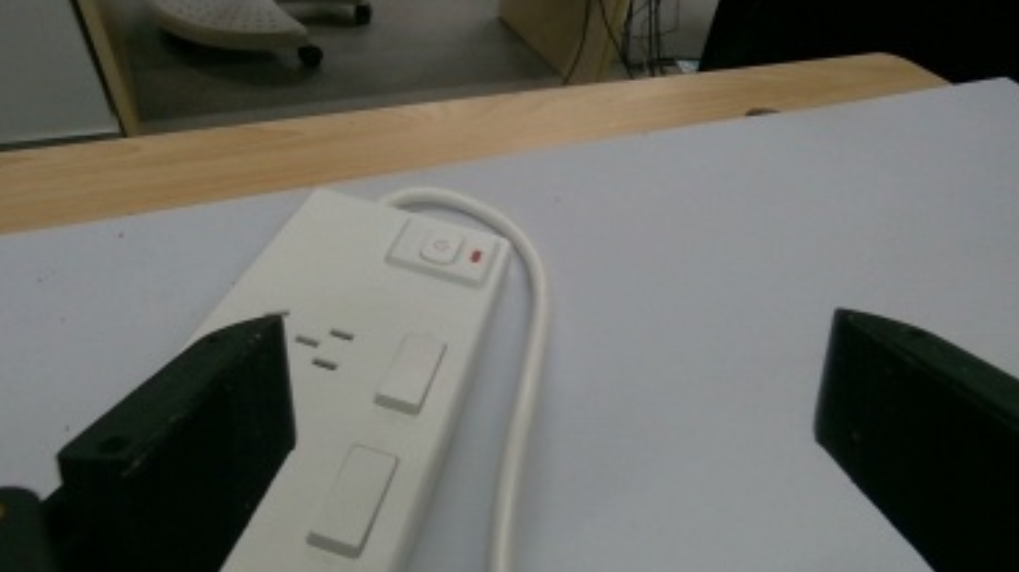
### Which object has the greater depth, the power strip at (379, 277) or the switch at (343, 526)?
The power strip is farther.

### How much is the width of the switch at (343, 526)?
I'd say 1.3 centimeters.

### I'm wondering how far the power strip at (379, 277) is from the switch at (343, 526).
They're about 9.2 centimeters apart.

